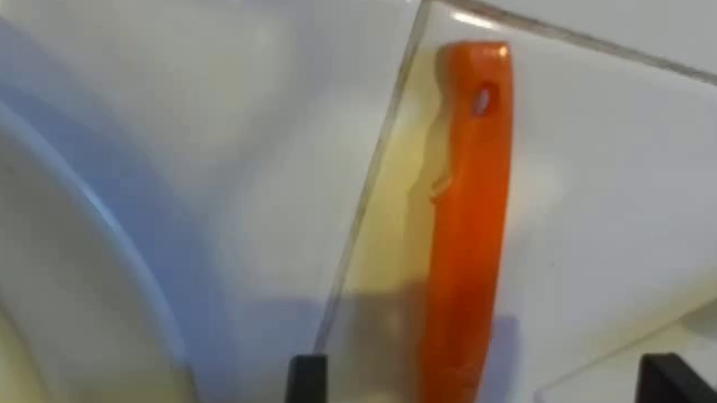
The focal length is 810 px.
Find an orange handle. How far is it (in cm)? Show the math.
Pixel: (472, 195)
Opposite edges: (433, 249), (500, 255)
Apparent span = sqrt((500 - 433)**2 + (255 - 249)**2) = 67 px
True span ~ 1.5 cm
Distance = focal length * true span / apparent span = 810 * 1.5 / 67 = 18.1 cm
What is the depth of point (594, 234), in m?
0.194
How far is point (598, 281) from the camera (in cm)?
20.0
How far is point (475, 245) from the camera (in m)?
0.181
